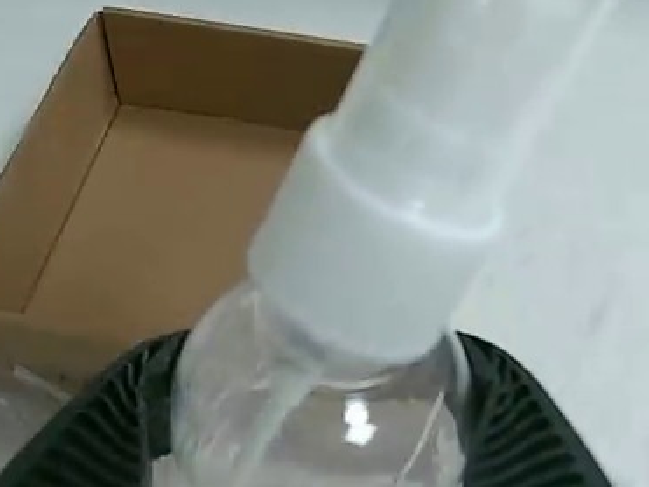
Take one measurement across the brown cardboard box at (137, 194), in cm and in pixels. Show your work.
Physical size ~ 16.0 cm
Endpoints: (39, 372), (231, 26)
Size in pixels = sqrt((231 - 39)**2 + (372 - 26)**2) = 396 px
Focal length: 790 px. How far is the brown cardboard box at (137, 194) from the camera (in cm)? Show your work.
Distance = focal length * physical size / size in pixels = 790 * 16.0 / 396 = 31.9 cm
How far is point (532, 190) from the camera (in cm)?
37.1
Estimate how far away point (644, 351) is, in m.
0.313
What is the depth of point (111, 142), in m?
0.363
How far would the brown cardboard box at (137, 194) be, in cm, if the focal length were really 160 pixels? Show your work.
Distance = focal length * physical size / size in pixels = 160 * 16.0 / 396 = 6.5 cm
